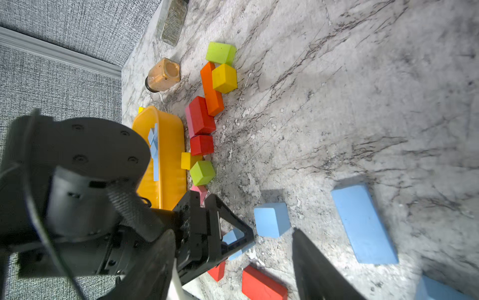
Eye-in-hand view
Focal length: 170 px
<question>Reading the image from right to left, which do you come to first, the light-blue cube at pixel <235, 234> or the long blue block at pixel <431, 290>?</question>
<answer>the long blue block</answer>
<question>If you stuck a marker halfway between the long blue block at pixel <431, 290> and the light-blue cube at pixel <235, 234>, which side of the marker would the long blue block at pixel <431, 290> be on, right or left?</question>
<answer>right</answer>
